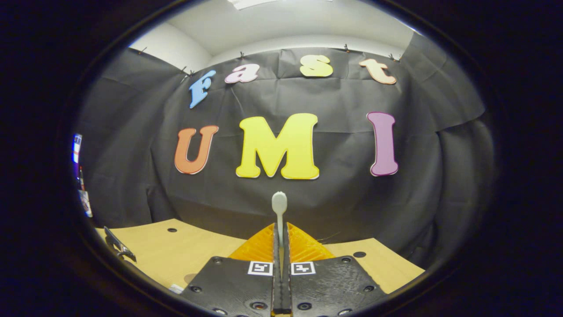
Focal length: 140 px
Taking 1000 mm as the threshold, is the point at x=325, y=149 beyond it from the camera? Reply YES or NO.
NO.

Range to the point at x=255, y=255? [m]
Looks like 0.082 m.

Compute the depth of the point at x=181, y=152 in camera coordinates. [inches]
About 26.0 in.

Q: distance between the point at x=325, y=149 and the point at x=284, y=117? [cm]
Around 24.8 cm.

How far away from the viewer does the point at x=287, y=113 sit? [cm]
That's 62.1 cm.

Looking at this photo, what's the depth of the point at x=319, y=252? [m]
It's roughly 0.085 m from the lens.

